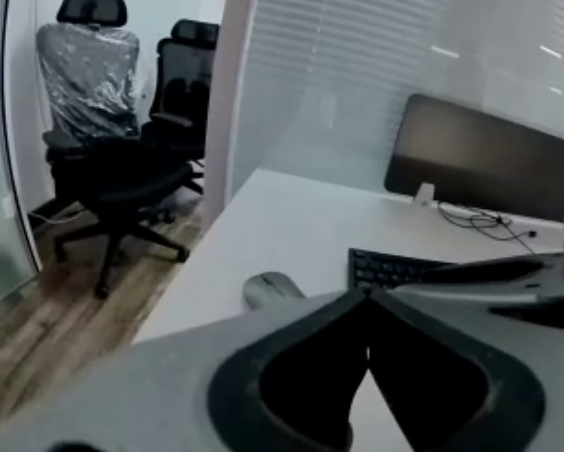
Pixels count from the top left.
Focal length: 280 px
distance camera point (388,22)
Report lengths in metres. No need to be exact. From the viewpoint of this photo, point (388,22) is 0.45 metres away.
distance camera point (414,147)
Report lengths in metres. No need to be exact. From the viewpoint of this photo, point (414,147) is 0.53 metres away.
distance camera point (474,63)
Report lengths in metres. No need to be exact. From the viewpoint of this photo, point (474,63) is 0.44 metres away.
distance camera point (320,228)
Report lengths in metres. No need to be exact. From the viewpoint of this photo, point (320,228) is 0.47 metres away.
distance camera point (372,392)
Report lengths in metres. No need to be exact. From the viewpoint of this photo, point (372,392) is 0.25 metres away.
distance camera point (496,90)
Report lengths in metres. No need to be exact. From the viewpoint of this photo, point (496,90) is 0.46 metres away.
